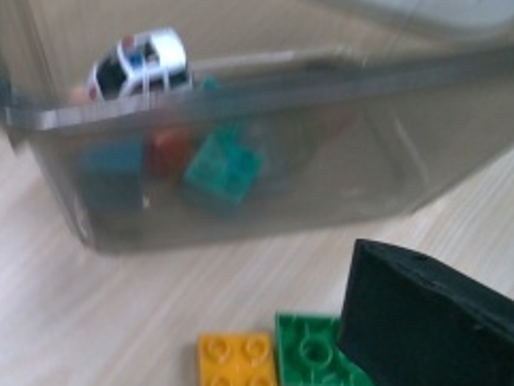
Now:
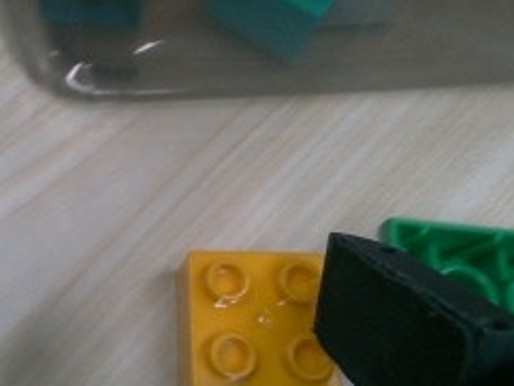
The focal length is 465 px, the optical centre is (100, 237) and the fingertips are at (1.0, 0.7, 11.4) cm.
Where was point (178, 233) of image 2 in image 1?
[174, 327]
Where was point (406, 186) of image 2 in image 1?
[303, 288]
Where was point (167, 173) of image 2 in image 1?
[165, 291]
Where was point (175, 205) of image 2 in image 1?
[172, 310]
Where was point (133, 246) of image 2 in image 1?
[150, 335]
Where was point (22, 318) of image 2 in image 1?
[90, 380]
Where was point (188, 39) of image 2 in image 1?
[169, 209]
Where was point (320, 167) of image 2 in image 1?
[252, 281]
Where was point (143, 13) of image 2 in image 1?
[143, 197]
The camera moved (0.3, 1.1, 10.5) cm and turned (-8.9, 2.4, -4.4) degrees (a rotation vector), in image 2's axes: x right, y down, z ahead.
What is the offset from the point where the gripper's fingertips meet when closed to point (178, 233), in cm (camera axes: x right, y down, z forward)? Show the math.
Same point in image 1: (174, 327)
Lens distortion: small
Without the rotation = (174, 327) rotated by (8.9, -2.4, 4.4) degrees = (149, 258)
Shift in x = 149 − 178 = -29 px
Pixels from centre = 149 − 100 = 49 px
Depth = (focal length × move right − pixels from centre × move ahead) / shift = (465 × 0.3 − 49 × 10.5) / (-29) = (139.5 − 514.5) / (-29) = -375 / (-29) = 12.9 cm
Right of the camera = (x − centre x) × depth / focal length = (178 − 100) × 12.9 / 465 = 2.2 cm
Down from the camera = (y − centre y) × depth / focal length = (233 − 237) × 12.9 / 465 = -0.1 cm
From the fingertips = (right, down, depth) − fingertips = (2.2, -0.1, 12.9) − (1.0, 0.7, 11.4) = (1.2, -0.8, 1.5) cm
Would closing now pinch that exact spot? no
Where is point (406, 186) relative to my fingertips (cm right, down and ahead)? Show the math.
Same point in image 1: (303, 288)
Lens distortion: small
Without the rotation = (303, 288) rotated by (8.9, -2.4, 4.4) degrees = (277, 230)
Shift in x = 277 − 406 = -129 px
Pixels from centre = 277 − 100 = 177 px
Depth = (focal length × move right − pixels from centre × move ahead) / shift = (465 × 0.3 − 177 × 10.5) / (-129) = (139.5 − 1858.5) / (-129) = -1719 / (-129) = 13.3 cm
Right of the camera ≈ 8.9 cm
Down from the camera ≈ -1.5 cm
From the fingertips = (right, down, depth) − fingertips = (8.9, -1.5, 13.3) − (1.0, 0.7, 11.4) = (7.9, -2.2, 1.9) cm
Would closing now pinch that exact spot? no
